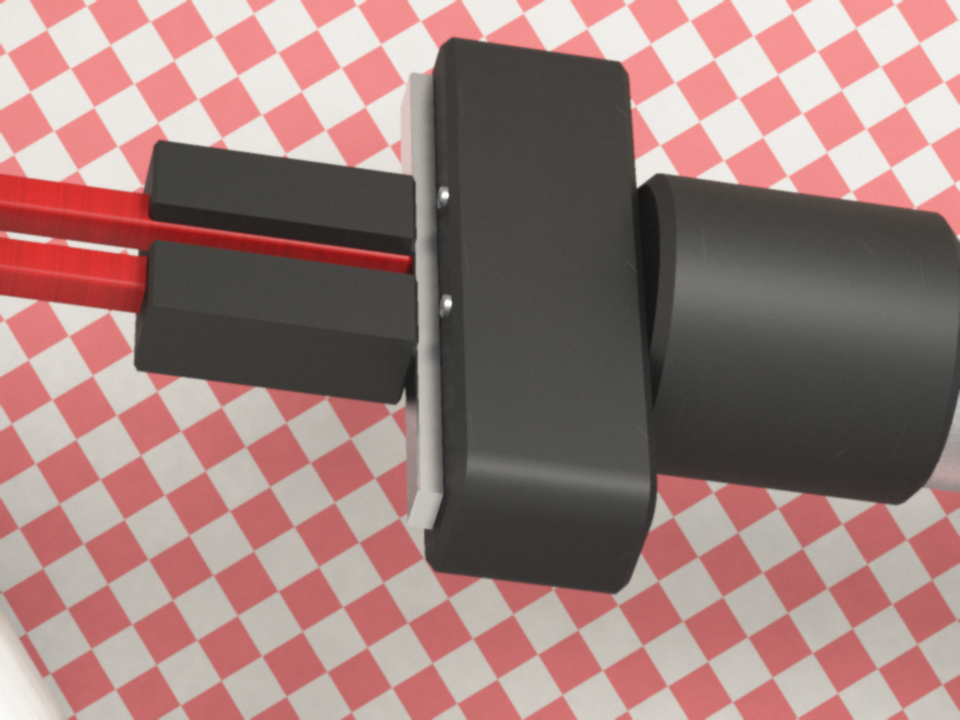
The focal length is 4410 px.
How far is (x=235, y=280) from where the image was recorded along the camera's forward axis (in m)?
0.968

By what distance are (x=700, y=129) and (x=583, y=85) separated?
0.368 feet

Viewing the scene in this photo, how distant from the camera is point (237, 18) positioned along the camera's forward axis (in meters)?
1.134

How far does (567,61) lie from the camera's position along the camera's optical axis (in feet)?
3.380

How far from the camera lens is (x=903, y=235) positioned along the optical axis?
3.252ft

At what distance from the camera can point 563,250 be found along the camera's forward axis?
987mm

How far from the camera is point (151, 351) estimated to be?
0.968 metres

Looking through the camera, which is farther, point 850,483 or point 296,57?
point 296,57

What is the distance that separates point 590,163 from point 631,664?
16.1cm

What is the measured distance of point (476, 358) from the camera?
958 mm

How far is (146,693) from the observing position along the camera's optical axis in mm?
1108

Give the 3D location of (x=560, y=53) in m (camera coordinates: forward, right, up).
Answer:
(1.033, 0.019, 0.072)

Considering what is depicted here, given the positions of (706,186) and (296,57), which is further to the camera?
(296,57)

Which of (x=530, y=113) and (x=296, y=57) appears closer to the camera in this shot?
(x=530, y=113)

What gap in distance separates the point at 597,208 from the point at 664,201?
0.065 feet

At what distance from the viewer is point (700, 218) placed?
980 millimetres

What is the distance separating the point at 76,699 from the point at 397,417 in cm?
10.8

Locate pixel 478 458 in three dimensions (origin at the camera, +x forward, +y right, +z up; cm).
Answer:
(93.8, 0.0, -2.1)

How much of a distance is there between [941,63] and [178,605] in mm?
241

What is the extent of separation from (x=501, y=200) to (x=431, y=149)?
0.032 metres

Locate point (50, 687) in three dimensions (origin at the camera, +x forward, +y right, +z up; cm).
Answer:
(110.7, -10.8, -8.2)
